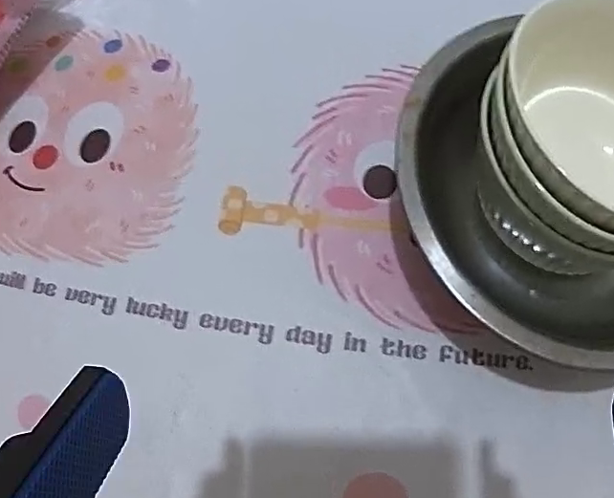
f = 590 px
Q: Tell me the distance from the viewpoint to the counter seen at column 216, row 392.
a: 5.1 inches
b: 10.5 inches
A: b: 10.5 inches
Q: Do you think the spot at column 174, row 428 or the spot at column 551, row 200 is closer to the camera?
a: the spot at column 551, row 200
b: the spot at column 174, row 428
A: a: the spot at column 551, row 200
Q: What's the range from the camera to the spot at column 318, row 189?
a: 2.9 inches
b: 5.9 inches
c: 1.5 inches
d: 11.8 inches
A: d: 11.8 inches
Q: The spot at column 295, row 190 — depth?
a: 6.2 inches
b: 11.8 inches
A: b: 11.8 inches
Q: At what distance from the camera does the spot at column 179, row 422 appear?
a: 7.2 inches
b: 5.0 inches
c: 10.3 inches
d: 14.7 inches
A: c: 10.3 inches
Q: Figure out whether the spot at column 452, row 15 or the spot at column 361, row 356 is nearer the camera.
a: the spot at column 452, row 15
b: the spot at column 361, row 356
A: b: the spot at column 361, row 356
